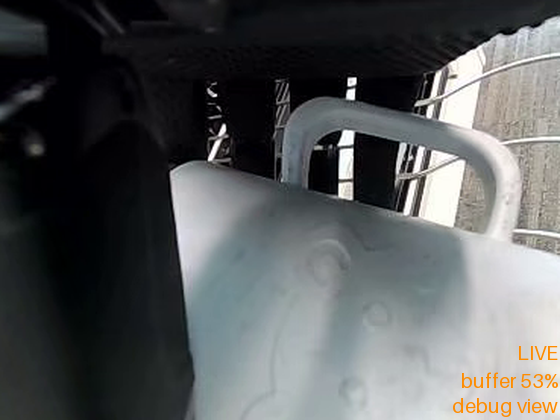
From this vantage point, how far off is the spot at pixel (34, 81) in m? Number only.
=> 0.05
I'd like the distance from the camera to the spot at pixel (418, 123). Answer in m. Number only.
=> 0.10
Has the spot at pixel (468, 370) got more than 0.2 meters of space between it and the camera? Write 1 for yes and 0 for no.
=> 0
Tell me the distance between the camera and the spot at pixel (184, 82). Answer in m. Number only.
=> 0.09
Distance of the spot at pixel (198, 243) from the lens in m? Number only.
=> 0.09
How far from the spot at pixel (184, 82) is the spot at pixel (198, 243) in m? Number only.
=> 0.03
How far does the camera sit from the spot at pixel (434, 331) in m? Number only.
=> 0.08
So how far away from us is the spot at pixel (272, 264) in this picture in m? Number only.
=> 0.08
